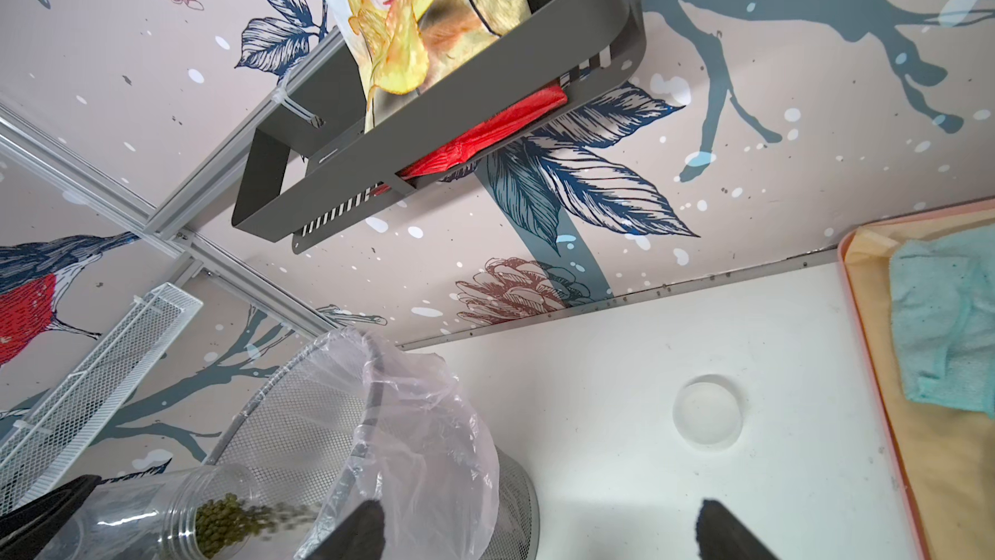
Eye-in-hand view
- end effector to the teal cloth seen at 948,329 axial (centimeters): 22
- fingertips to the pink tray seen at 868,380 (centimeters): 40
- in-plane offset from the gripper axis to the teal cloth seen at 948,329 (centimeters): right 35, then down 7
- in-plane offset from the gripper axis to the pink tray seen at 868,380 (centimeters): right 31, then down 13
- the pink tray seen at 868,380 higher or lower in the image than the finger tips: higher
